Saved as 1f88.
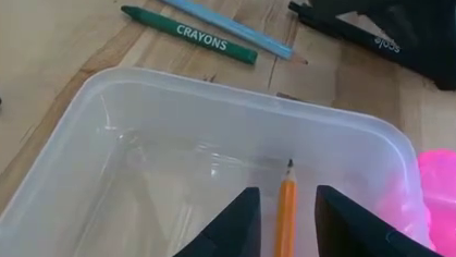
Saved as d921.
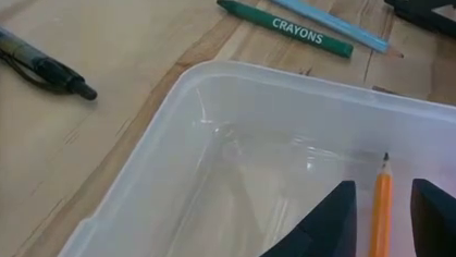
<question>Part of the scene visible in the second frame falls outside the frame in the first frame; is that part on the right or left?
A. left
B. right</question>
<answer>A.</answer>
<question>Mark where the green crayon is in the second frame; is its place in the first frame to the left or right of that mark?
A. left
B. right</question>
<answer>A.</answer>
